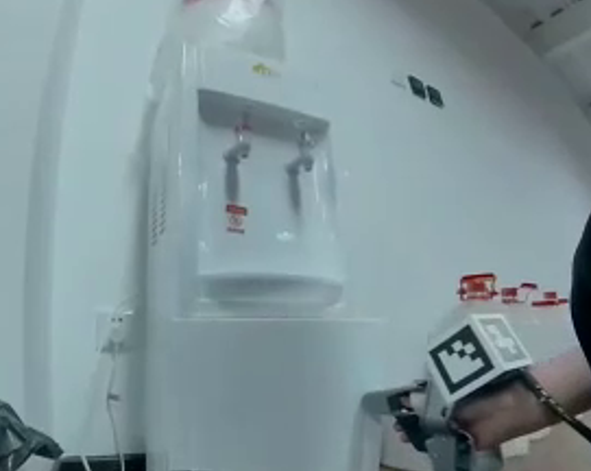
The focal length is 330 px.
Give me the direct distance from the spot at (x=83, y=240) to the dispenser at (x=247, y=356).
Options: 21 centimetres | 44 centimetres | 96 centimetres | 10 centimetres

44 centimetres

need distance the spot at (x=402, y=121) to the spot at (x=397, y=360)
Options: 155 centimetres | 87 centimetres

87 centimetres

Please tell me the depth of the spot at (x=33, y=175) as seen from the camera.
Options: 196 centimetres | 90 centimetres | 41 centimetres

41 centimetres

Could you estimate how far the spot at (x=83, y=240) is from the camera?
Options: 14 centimetres | 37 centimetres | 23 centimetres | 60 centimetres

60 centimetres

Quick one: the spot at (x=391, y=83) nearer the lens than the spot at (x=7, y=182)?
Options: Yes | No

No

